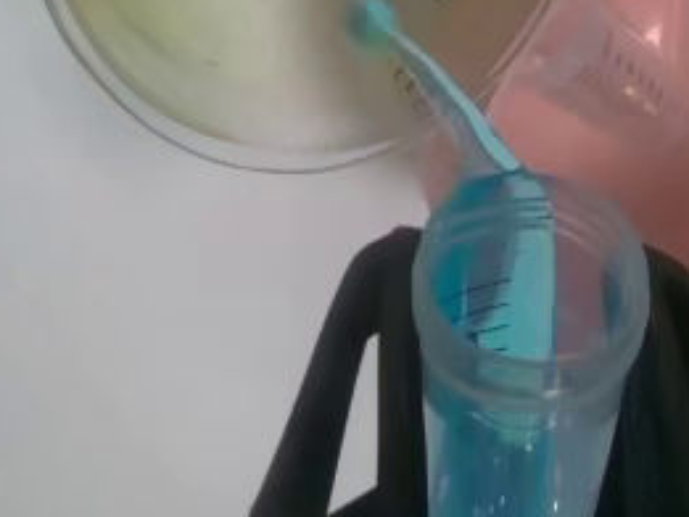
Of point (278, 19) and point (275, 349), the one in front from the camera's view is point (278, 19).
Point (199, 280) lies at roughly 27.9 centimeters from the camera.
From where the picture was taken, point (299, 278) is about 29.5 centimeters away.
Point (384, 204) is at a depth of 29.1 centimeters.
The segment joining point (275, 349) and point (278, 19) has a length of 12.1 centimeters.
The range from the camera to point (355, 230) is 29.2 centimeters.
